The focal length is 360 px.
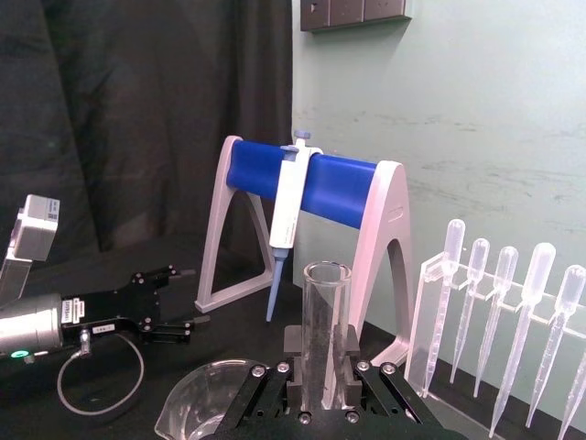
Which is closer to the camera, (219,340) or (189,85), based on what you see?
(219,340)

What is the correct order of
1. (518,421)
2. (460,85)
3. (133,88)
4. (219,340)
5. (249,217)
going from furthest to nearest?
(249,217), (133,88), (460,85), (219,340), (518,421)

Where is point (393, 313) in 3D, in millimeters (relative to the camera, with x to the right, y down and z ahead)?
(260, 239, 929)

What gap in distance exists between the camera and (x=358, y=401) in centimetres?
13.6

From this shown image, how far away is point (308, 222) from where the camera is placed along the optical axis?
41.93 inches

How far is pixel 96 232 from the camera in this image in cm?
76.7

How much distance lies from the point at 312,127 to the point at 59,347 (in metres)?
0.73

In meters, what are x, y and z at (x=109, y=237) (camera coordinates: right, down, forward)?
(-0.404, 0.038, 0.792)

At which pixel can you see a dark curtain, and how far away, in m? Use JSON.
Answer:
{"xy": [136, 93], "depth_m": 0.742}

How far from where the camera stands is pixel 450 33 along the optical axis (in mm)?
650

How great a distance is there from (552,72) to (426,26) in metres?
0.24

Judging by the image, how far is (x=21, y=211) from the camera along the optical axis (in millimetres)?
290

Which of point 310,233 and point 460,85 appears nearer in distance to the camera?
point 460,85

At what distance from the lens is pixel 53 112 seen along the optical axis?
0.65m

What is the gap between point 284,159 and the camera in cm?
41.0

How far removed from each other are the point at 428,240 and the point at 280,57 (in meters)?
0.55

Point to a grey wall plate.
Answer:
(353, 12)

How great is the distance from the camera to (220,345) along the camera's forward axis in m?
0.52

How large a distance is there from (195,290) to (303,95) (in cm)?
55.9
